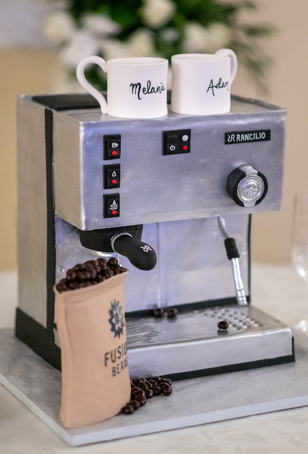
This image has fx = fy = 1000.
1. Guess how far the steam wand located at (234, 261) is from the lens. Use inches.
About 43.4 inches
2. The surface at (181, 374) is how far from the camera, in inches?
About 42.5 inches
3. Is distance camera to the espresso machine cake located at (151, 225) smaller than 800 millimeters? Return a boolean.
False
